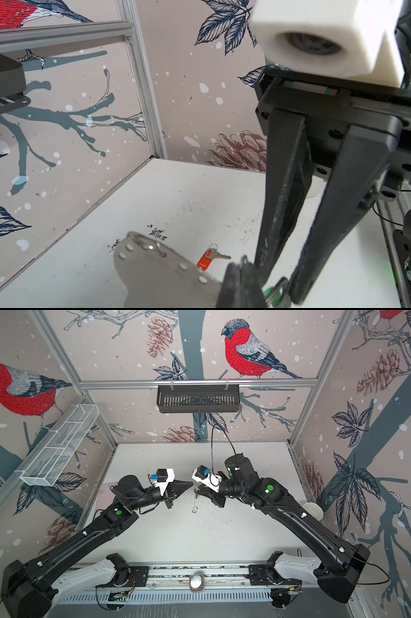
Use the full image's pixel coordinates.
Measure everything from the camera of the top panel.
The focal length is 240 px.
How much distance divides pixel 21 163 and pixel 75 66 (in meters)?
0.250

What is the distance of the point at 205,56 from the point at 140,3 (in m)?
0.247

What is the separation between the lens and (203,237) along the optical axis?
575 mm

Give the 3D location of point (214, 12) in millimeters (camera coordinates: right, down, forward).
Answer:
(25, -358, 635)

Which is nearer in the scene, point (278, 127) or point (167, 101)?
point (278, 127)

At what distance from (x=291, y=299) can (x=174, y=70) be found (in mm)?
752

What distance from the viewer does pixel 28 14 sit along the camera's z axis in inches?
22.10

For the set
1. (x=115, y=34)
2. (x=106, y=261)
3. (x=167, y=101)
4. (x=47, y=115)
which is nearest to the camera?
(x=106, y=261)

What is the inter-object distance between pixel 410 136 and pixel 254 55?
58.4 centimetres

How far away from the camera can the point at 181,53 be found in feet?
2.430

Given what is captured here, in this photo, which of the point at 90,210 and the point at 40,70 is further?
the point at 90,210

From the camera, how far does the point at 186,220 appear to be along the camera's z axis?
0.629m

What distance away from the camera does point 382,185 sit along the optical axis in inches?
4.94

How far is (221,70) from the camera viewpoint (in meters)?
0.706

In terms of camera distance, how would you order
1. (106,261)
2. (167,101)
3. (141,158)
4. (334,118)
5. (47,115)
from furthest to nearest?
(141,158), (167,101), (47,115), (106,261), (334,118)

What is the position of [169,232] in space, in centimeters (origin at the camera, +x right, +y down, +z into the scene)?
(-7.9, 16.9, 60.4)

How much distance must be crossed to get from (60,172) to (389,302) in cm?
74.9

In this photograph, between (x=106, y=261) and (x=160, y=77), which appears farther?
(x=160, y=77)

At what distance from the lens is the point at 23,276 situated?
0.573 metres

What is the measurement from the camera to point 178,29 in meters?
0.710

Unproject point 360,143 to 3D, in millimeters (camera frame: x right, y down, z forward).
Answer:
(70, -5, 102)

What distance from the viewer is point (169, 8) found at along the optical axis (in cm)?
69.1

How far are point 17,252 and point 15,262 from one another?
0.019 m
